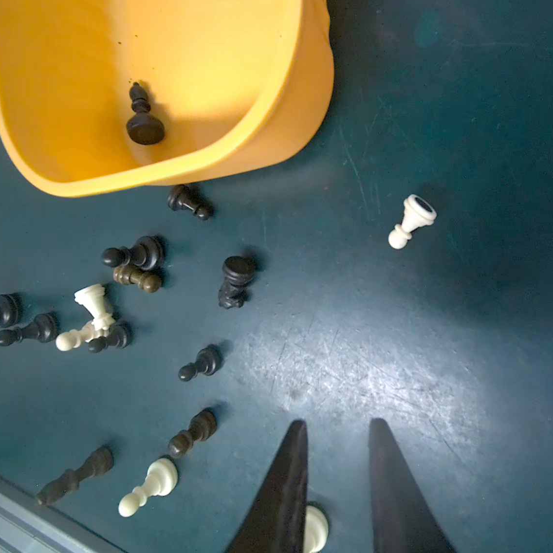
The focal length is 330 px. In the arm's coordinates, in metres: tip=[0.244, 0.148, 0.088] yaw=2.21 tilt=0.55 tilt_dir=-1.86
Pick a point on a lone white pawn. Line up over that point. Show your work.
Lone white pawn: at (410, 218)
Spot straight below the gripper: (382, 355)
Offset right in the image ≈ 0.015 m
Offset up in the image ≈ 0.065 m
Image right, in the arm's axes = (cos(yaw), sin(yaw)) = (cos(2.21), sin(2.21)) = (-0.597, 0.803)
Image up, in the arm's axes = (-sin(yaw), cos(yaw)) = (-0.803, -0.597)
Move = offset right × image right + offset up × image up = 0.015 × (-0.597, 0.803) + 0.065 × (-0.803, -0.597) = (-0.061, -0.027) m
New position = tip + move = (0.244, 0.148) + (-0.061, -0.027) = (0.183, 0.121) m
Length of the move = √((-0.061)² + (-0.027)²) = 0.067 m
Lined up before the move (within 0.02 m)? 0.067 ≥ 0.02, so no
